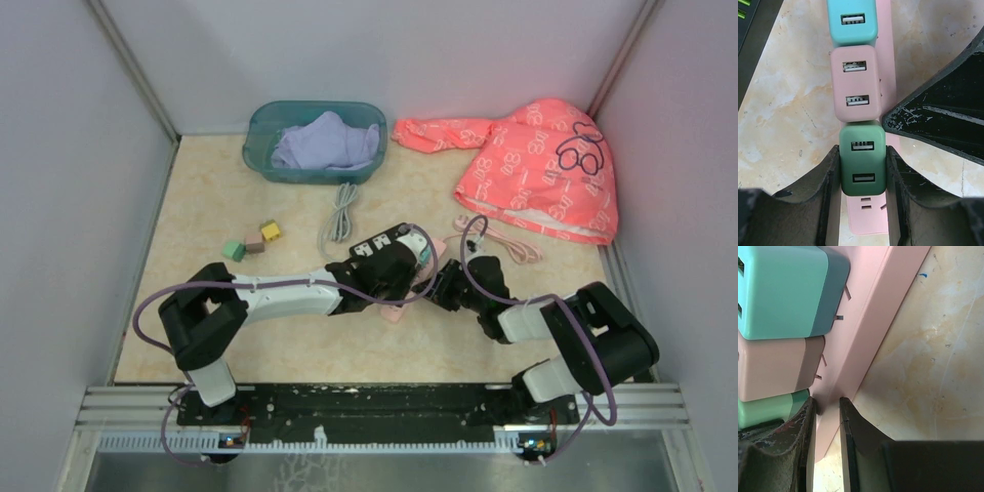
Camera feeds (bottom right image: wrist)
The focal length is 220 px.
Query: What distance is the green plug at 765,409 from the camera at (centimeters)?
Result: 13.2 centimeters
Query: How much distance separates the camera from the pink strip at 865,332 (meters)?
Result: 0.116 meters
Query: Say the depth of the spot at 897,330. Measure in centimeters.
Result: 12.4 centimeters
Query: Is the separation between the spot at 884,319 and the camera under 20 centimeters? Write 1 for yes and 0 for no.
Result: 1
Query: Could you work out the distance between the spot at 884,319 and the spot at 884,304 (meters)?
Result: 0.010 meters
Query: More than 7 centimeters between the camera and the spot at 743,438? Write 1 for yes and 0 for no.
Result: 1
